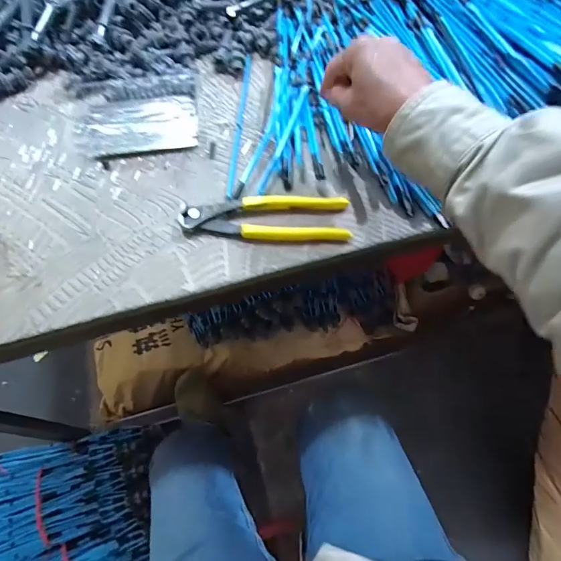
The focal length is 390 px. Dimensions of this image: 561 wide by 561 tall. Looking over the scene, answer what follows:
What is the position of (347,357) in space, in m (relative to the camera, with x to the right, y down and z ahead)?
(0.173, 0.199, 1.010)

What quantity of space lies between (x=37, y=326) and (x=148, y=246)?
11.9 centimetres

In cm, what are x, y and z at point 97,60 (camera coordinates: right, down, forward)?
(-21.6, -26.0, 46.3)

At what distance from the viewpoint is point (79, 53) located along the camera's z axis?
1.528 ft

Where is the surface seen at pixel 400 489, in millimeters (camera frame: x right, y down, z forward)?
(146, 254, 476)

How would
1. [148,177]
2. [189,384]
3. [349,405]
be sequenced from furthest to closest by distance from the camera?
[349,405] > [189,384] > [148,177]

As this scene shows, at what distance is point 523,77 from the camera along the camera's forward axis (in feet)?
1.21

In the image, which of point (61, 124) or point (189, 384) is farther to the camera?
point (189, 384)

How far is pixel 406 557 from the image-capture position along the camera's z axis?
1.412ft

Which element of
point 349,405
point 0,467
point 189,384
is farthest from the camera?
point 349,405

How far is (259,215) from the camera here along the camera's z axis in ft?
1.30

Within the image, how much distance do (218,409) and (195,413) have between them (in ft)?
0.18

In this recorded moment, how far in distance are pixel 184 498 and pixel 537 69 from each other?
58.9cm

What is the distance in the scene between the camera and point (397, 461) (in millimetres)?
501

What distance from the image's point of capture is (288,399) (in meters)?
1.04

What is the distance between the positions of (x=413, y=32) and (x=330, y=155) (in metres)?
0.16

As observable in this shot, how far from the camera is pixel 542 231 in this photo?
8.19 inches

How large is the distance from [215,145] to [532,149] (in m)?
0.32

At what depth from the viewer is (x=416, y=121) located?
0.26 metres

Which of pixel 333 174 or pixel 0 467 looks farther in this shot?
pixel 0 467

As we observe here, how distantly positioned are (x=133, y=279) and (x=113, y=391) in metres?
0.64

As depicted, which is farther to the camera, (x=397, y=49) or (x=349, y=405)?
(x=349, y=405)

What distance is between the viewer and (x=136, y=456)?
68.8 centimetres
